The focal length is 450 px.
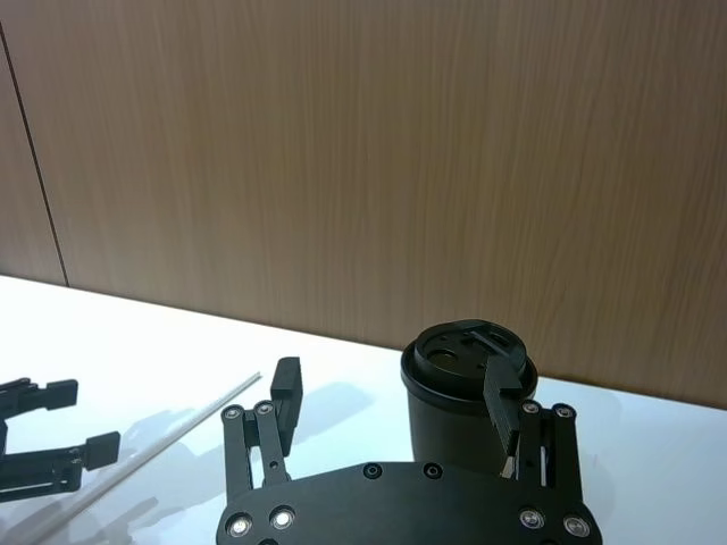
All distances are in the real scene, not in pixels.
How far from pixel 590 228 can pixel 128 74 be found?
49.2cm

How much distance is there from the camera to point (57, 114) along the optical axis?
20.71 inches

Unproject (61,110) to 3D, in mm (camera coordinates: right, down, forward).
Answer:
(-358, -192, 522)

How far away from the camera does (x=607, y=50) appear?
337 millimetres

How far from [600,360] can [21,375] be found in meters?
0.574

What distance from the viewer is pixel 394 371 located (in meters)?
0.454

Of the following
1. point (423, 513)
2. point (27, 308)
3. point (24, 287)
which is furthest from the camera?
point (24, 287)

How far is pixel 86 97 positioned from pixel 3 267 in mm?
334

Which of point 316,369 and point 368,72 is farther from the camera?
point 316,369

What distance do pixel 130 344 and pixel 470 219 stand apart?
15.55 inches

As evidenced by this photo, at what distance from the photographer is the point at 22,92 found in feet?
1.737

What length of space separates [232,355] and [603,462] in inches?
14.20

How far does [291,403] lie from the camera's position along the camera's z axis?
0.515 feet

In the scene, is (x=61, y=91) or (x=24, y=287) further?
(x=24, y=287)

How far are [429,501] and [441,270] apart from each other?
0.350 m

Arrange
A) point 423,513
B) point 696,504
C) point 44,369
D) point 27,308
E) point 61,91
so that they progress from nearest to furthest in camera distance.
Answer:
1. point 423,513
2. point 696,504
3. point 44,369
4. point 61,91
5. point 27,308

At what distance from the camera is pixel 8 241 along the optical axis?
636 mm

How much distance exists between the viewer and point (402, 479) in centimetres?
11.2

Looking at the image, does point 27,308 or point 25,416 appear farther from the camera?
point 27,308

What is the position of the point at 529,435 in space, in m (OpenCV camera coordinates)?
(0.052, 0.051, 0.140)

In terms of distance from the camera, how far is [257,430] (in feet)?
0.478

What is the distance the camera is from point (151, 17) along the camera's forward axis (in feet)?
1.454

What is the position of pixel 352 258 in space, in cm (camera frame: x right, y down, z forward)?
(-1.3, -1.5, 47.3)
